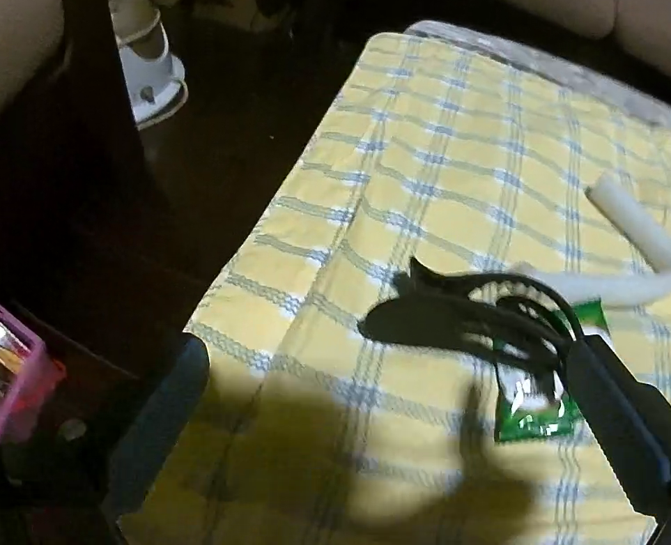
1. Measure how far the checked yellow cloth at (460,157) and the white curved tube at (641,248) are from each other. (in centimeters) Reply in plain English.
12.7cm
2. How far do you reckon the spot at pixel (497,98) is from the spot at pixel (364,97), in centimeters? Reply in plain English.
They're about 9.8cm apart.
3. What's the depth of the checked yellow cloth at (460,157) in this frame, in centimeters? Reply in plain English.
The depth is 23.8cm.
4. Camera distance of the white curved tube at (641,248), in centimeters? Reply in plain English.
Close to 21.2cm.
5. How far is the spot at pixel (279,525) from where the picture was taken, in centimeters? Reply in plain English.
Estimated at 13.6cm.
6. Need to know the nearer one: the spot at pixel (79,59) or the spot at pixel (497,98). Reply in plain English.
The spot at pixel (497,98) is closer to the camera.
